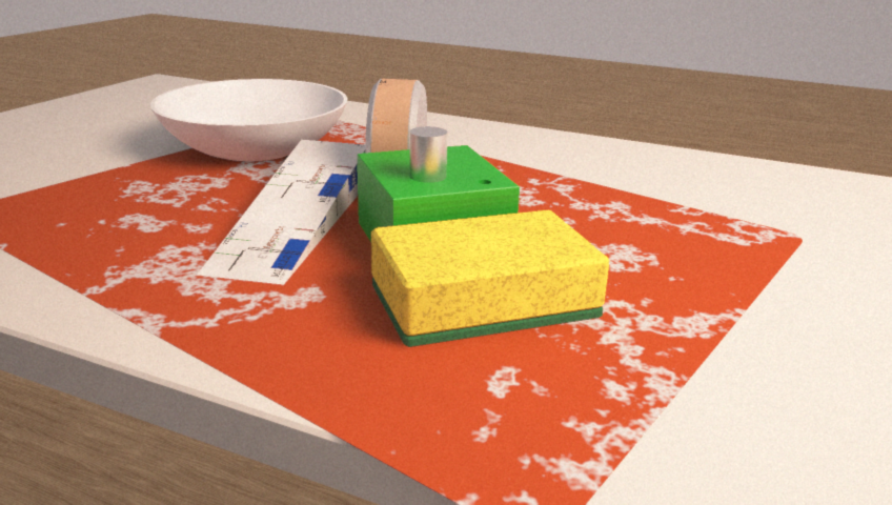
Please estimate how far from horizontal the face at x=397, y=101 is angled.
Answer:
37°
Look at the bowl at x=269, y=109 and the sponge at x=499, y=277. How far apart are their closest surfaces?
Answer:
20.3 cm
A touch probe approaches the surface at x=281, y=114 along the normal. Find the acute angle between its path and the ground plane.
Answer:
49°
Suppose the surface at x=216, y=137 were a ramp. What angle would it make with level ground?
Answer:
59°
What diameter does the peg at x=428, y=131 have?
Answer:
2.3 cm
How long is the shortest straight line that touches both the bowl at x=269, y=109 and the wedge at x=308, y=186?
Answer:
1.2 cm
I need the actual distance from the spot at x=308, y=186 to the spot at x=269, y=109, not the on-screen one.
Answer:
22.0 cm
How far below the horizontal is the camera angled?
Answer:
25°
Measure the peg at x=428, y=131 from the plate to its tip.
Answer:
2.8 cm
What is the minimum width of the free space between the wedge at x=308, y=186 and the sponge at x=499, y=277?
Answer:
5.0 cm
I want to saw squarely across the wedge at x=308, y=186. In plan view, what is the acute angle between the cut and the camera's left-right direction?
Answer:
10°
